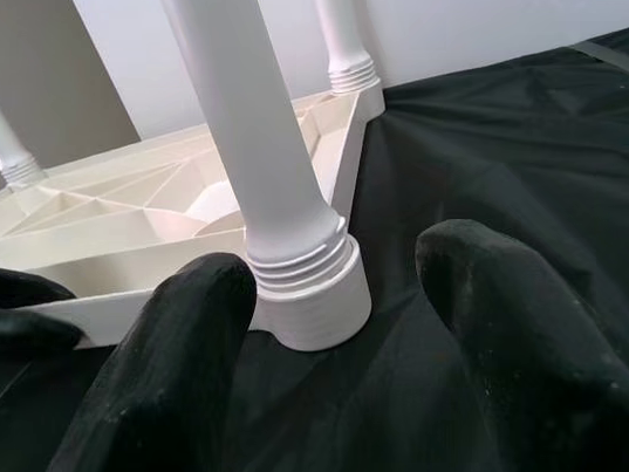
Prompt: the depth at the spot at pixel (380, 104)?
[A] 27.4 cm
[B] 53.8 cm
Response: B

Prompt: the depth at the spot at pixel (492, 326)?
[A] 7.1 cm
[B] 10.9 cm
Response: A

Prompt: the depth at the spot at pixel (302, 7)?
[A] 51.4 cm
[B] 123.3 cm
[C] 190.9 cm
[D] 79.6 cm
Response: A

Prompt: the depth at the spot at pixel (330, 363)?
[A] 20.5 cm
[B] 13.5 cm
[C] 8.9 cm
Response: A

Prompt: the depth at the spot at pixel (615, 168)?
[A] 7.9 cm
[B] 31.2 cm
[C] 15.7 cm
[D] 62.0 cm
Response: B

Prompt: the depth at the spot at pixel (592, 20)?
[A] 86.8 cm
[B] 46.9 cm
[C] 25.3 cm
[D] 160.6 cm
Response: B

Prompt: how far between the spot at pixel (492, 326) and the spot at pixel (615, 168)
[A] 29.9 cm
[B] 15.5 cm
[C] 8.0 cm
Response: A

